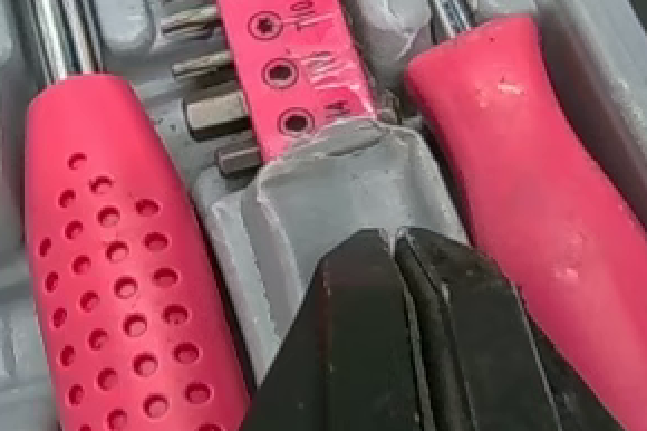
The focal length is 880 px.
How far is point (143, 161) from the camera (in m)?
0.108
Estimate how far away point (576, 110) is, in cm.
10.9
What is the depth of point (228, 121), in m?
0.115
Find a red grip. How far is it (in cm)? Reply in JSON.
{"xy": [148, 382], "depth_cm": 9.6}
